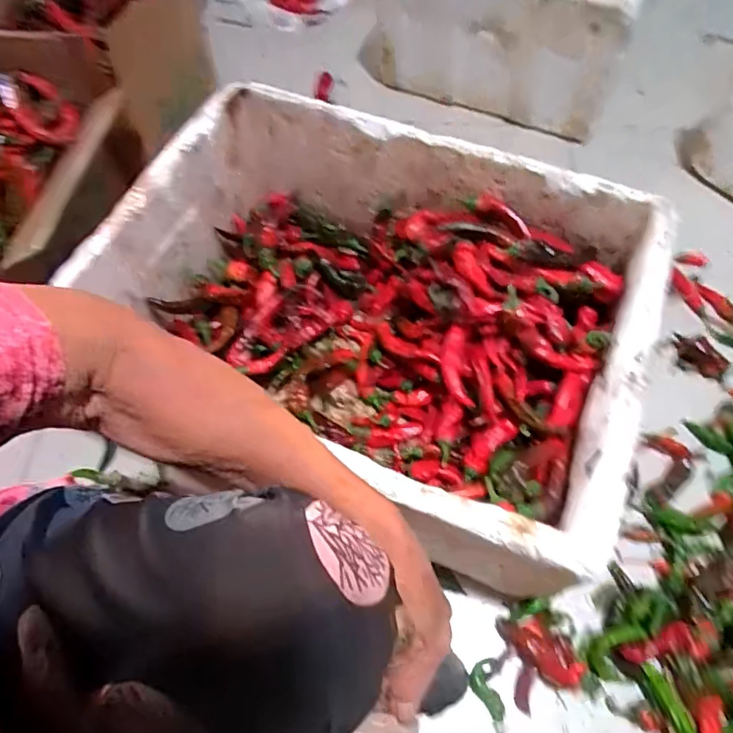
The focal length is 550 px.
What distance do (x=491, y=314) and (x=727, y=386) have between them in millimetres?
428

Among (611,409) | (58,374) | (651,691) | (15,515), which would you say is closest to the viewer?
(58,374)

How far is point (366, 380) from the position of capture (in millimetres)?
725

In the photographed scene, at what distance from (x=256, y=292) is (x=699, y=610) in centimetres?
64.2

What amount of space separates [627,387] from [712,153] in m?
0.66

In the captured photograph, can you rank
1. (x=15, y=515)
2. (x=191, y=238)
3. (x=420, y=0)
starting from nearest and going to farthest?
(x=15, y=515)
(x=191, y=238)
(x=420, y=0)

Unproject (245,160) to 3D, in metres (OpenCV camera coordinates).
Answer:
(-0.174, -0.299, 0.810)

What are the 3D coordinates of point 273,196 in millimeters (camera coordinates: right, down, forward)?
(-142, -261, 856)

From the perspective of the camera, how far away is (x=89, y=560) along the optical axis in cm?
24.5

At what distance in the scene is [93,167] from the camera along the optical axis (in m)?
0.76

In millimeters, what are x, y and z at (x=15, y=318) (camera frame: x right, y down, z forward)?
(-170, -24, 277)

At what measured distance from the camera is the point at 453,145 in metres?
0.68

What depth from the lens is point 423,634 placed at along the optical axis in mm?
349

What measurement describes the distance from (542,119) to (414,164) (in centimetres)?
51.7

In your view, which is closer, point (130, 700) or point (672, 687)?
point (130, 700)

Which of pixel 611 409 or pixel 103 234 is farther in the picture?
pixel 103 234

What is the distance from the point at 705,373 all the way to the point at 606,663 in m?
0.43

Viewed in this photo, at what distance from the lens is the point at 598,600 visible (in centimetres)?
64.1

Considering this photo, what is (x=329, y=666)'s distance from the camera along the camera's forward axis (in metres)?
0.20

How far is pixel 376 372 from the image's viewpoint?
0.72 metres

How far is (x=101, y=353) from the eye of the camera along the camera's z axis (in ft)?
1.01

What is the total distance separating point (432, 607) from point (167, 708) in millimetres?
197

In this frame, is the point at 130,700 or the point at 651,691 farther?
the point at 651,691
